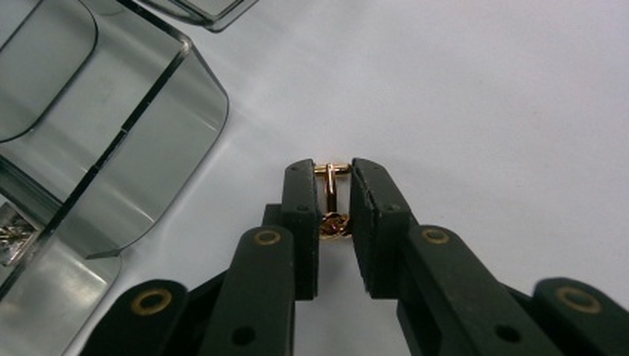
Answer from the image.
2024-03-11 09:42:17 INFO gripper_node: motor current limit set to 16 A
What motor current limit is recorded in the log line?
16 A
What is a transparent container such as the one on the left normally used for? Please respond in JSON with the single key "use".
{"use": "holding or storing items"}
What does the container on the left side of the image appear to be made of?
Clear plastic
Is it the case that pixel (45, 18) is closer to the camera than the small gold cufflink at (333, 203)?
no
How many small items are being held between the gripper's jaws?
There is one small item held between the gripper's jaws.
